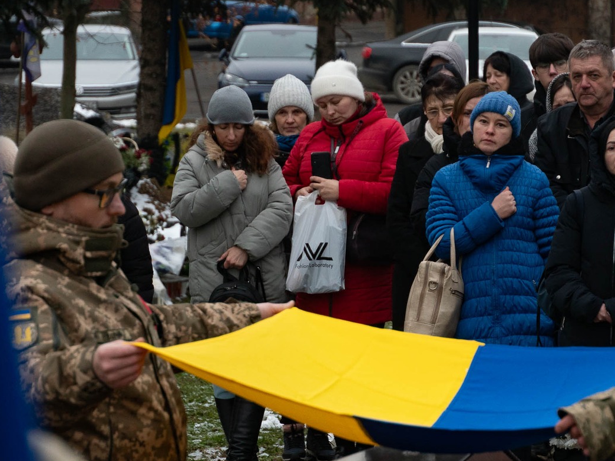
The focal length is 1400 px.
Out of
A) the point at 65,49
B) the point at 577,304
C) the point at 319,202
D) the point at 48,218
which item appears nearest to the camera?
the point at 48,218

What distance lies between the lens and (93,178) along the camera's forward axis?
149 inches

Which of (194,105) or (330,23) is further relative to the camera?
(194,105)

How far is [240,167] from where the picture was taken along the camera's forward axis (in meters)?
8.06

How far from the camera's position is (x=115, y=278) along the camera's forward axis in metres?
4.00

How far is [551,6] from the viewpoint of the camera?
3917 centimetres

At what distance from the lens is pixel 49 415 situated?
354 cm

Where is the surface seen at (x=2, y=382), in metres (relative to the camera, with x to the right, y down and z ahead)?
(-0.20, 0.10, 0.94)

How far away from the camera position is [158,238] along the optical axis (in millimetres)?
12815

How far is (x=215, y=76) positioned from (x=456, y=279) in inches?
1130

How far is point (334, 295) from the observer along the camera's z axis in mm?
8251

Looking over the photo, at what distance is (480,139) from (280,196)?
1355 millimetres

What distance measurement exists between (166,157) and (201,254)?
29.3 ft

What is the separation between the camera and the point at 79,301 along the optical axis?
3.78 meters

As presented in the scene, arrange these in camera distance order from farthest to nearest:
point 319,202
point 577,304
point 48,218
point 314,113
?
1. point 314,113
2. point 319,202
3. point 577,304
4. point 48,218

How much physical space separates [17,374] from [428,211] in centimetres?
653

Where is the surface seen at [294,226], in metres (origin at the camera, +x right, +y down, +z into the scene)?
(-0.08, -0.02, 8.16)

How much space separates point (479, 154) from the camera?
24.3ft

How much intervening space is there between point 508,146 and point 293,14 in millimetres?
31860

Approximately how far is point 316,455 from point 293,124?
6.81 feet

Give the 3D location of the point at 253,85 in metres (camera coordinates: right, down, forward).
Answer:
(-1.02, -2.72, 26.46)

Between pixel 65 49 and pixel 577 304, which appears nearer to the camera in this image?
pixel 577 304

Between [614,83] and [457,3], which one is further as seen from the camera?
[457,3]
